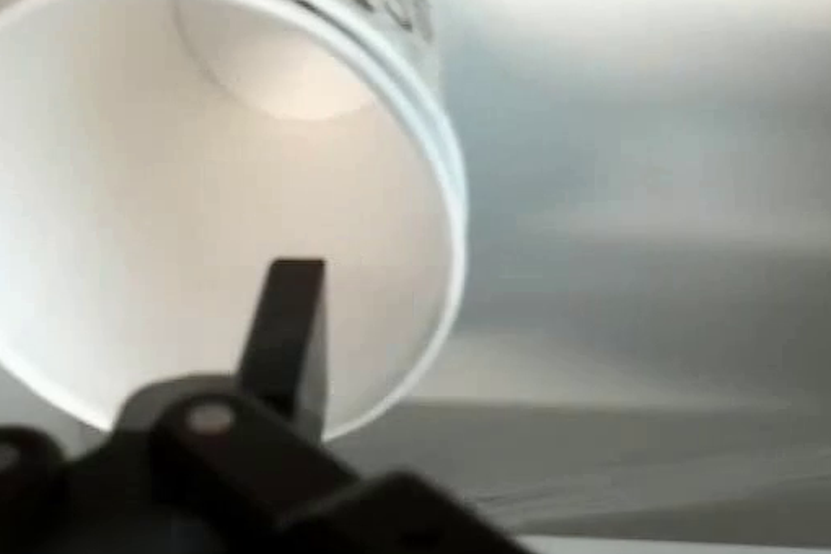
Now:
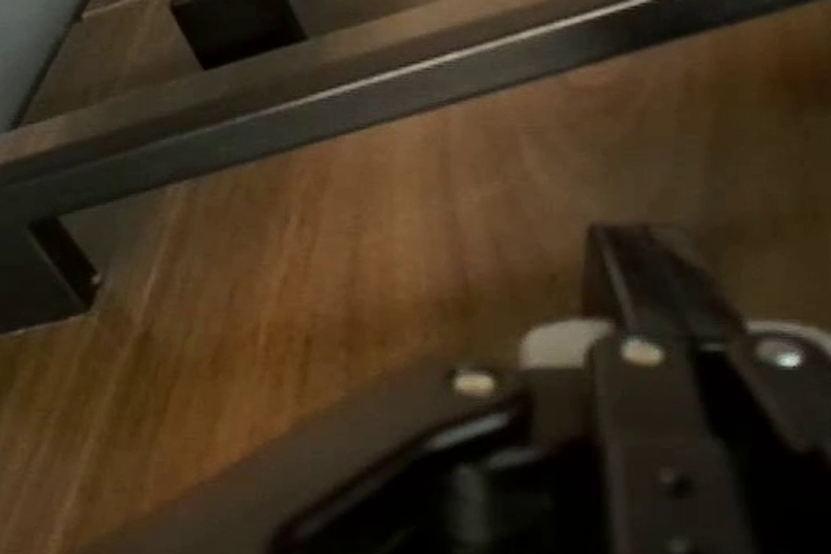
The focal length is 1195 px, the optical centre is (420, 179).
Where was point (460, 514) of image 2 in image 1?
on the gripper
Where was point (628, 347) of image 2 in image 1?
on the gripper
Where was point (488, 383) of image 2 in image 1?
on the gripper
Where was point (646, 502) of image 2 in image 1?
on the gripper
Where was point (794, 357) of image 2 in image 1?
on the gripper
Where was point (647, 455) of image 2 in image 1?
on the gripper
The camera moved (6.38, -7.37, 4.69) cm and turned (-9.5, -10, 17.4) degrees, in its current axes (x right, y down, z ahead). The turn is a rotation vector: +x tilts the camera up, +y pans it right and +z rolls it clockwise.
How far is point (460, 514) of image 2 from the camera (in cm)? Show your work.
In image 1: it moves with the camera, so can't triangulate
Depth by eye ≈ 12.0 cm
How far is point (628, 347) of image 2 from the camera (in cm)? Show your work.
In image 1: it moves with the camera, so can't triangulate
Depth by eye ≈ 12.9 cm
